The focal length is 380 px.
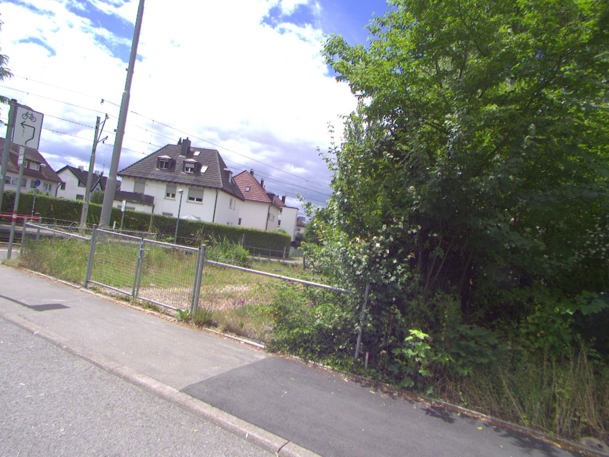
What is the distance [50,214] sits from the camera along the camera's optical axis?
23.9 metres

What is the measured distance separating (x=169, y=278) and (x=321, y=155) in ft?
19.0

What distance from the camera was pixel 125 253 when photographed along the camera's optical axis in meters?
9.86

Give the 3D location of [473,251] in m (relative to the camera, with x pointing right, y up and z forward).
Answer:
(2.18, -0.29, 4.96)

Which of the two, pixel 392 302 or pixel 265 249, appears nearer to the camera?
pixel 392 302

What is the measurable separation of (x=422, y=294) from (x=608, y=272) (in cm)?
258

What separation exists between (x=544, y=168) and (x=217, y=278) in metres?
8.16

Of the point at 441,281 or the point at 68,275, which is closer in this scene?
the point at 441,281

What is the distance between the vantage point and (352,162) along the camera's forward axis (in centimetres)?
486

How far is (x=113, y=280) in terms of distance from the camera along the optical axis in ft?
26.1

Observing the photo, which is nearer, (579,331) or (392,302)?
(392,302)

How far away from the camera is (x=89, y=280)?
7052mm

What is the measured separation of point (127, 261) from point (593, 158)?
9958mm

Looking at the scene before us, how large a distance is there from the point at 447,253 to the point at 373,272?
0.96m

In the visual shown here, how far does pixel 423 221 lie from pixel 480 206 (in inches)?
26.6

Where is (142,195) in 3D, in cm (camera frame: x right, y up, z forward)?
(-1694, 331, 3862)

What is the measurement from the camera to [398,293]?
438 cm

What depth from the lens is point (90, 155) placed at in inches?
854

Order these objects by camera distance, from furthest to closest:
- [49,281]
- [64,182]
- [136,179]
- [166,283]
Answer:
[64,182] → [136,179] → [166,283] → [49,281]

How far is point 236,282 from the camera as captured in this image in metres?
10.7

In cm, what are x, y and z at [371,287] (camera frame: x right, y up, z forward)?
(94, -79, 531)

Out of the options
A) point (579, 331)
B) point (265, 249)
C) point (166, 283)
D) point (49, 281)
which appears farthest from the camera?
point (265, 249)

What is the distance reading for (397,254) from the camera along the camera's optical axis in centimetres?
470
